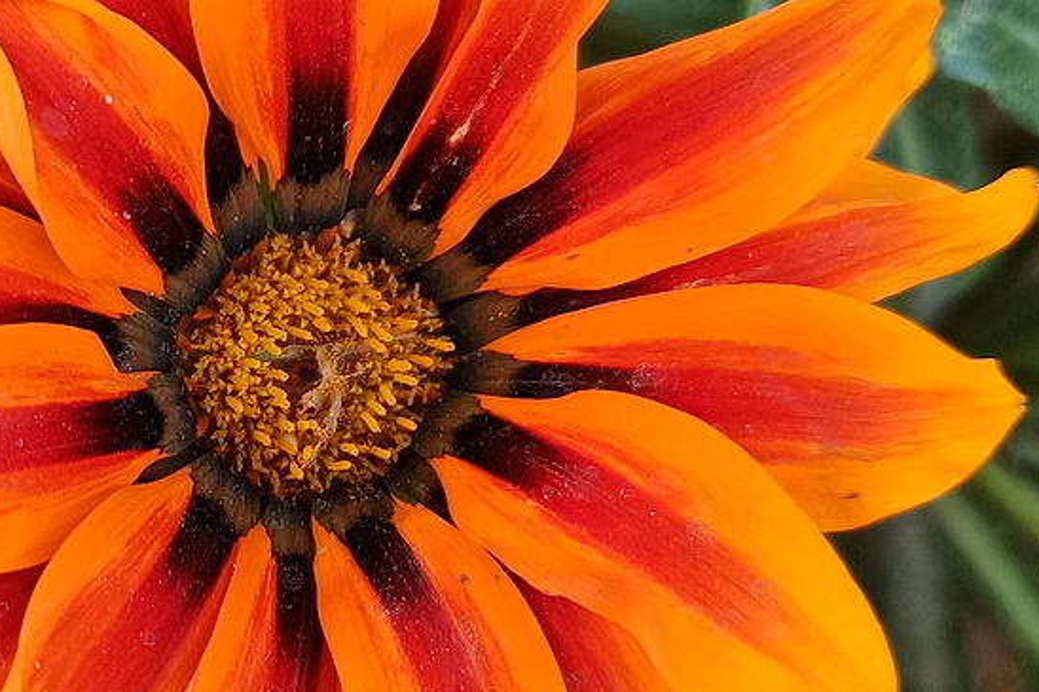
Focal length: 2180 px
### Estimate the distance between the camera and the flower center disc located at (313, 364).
0.131 m

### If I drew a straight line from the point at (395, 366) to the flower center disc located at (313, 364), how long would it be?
0.005 m

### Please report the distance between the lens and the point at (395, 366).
0.132 m

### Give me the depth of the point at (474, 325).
0.133 m

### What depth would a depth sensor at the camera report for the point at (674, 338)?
0.119 m

